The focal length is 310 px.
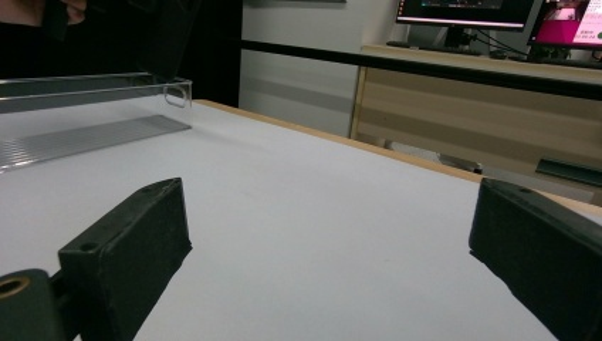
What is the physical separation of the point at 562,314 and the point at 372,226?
21.9 centimetres

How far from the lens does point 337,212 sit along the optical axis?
0.30 meters

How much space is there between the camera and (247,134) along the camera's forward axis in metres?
0.49

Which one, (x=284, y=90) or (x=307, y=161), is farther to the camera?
(x=284, y=90)

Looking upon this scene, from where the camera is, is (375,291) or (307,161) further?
(307,161)

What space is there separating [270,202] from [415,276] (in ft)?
0.48

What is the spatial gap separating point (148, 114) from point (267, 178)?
20.8cm

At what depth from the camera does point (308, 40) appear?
5.078 ft

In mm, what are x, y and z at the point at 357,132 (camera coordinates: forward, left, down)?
(1614, -296, -194)

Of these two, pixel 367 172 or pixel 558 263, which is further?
pixel 367 172

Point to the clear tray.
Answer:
[85, 107]

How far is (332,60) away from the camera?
3.927 feet

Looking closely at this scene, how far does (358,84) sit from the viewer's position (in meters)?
1.50

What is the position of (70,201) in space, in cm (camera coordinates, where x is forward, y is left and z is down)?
(27.8, 20.9, 2.8)

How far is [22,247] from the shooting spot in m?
0.22

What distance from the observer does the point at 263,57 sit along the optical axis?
1731 millimetres

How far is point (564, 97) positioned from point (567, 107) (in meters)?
0.04

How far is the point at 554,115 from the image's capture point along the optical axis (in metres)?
1.14
